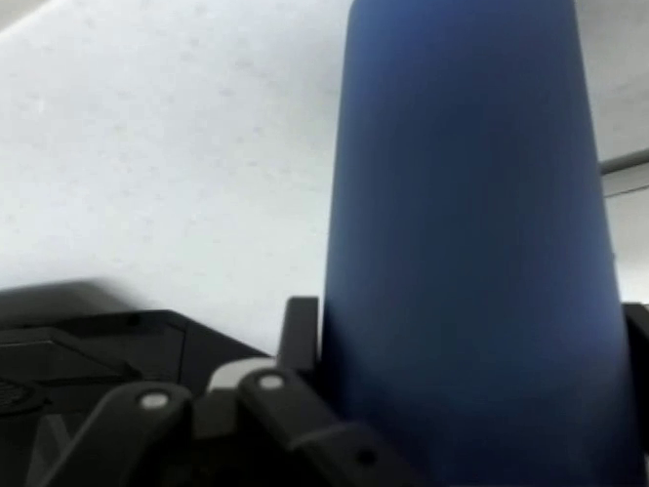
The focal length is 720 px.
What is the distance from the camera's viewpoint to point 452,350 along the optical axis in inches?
4.76

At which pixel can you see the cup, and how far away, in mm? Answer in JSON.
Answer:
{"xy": [463, 175], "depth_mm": 135}

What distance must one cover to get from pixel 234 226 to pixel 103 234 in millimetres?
61

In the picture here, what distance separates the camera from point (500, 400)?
0.117m

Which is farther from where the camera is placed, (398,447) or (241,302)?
(241,302)

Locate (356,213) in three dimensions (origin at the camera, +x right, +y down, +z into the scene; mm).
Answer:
(7, -6, 144)

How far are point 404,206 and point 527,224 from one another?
23 millimetres

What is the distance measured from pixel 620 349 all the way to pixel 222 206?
0.190m

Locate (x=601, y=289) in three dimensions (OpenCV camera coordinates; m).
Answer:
(0.052, 0.009, 0.133)

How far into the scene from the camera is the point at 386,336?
127 mm

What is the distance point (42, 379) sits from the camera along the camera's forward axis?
1.256 feet

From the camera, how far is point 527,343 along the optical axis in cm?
12.1

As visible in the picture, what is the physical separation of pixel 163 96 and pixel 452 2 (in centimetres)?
10.9

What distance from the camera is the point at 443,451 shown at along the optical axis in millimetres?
115

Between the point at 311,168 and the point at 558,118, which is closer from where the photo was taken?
the point at 558,118

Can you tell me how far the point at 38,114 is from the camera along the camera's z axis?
24.2cm

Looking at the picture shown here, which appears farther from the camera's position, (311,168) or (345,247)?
(311,168)

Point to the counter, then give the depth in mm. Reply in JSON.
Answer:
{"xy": [147, 127], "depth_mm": 246}

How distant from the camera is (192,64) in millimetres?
217
